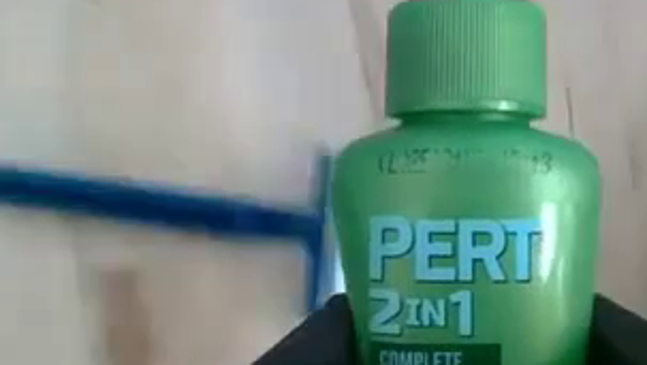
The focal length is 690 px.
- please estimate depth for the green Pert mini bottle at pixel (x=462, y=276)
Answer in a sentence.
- Along the camera's viewing axis, the green Pert mini bottle at pixel (x=462, y=276) is 3 inches out.
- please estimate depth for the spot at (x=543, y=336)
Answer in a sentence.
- Along the camera's viewing axis, the spot at (x=543, y=336) is 3 inches out.
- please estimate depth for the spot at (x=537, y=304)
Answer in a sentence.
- Along the camera's viewing axis, the spot at (x=537, y=304) is 3 inches out.
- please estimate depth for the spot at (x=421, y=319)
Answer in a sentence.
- Along the camera's viewing axis, the spot at (x=421, y=319) is 3 inches out.
